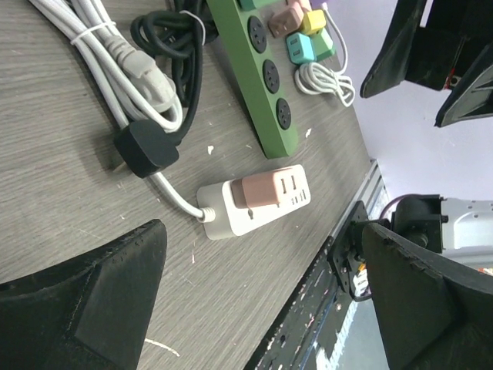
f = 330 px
1. If a rail moved the gripper sideways until it reached the plug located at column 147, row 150, would it carry the gripper right or left in the camera image?
Left.
2. Is the plug's center x pixel coordinate less than the green power strip located at column 245, row 34's?
Yes.
3. If this photo were converted to a disparity image with closer points shown lighter, which would be darker, the green power strip located at column 245, row 34 or the plug?
The green power strip.
4. Someone says the green power strip located at column 245, row 34 is nearer to the camera than the plug. Are they right?
No.
